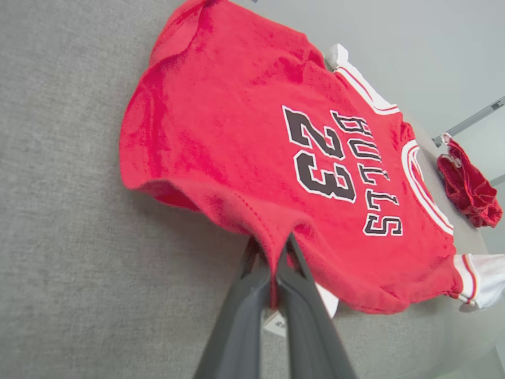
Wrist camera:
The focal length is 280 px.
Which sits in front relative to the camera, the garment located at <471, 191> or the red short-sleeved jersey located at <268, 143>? I'd say the red short-sleeved jersey.
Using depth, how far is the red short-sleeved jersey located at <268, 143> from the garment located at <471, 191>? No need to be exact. It's about 42 cm.
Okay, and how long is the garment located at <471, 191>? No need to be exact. Roughly 17 cm.
